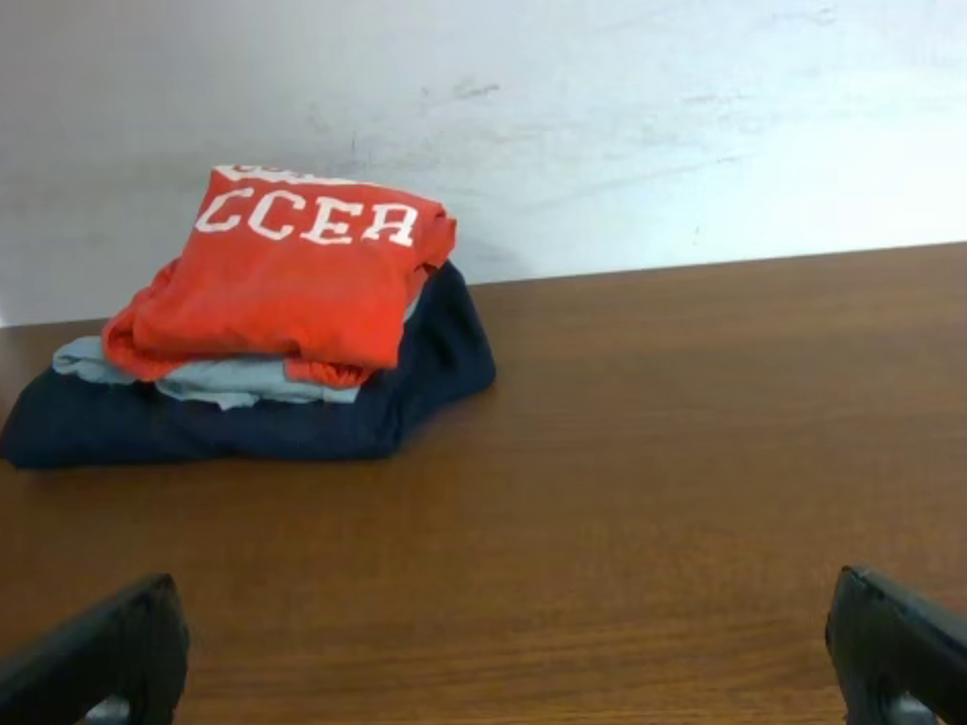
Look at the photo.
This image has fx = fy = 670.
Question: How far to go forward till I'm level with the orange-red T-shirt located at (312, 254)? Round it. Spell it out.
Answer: Thirty-four centimetres

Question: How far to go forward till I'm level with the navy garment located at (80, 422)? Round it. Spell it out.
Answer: Twenty-eight centimetres

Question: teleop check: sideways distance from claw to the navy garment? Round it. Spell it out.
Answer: Left: twenty-seven centimetres

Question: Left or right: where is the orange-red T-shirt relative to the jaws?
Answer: Left

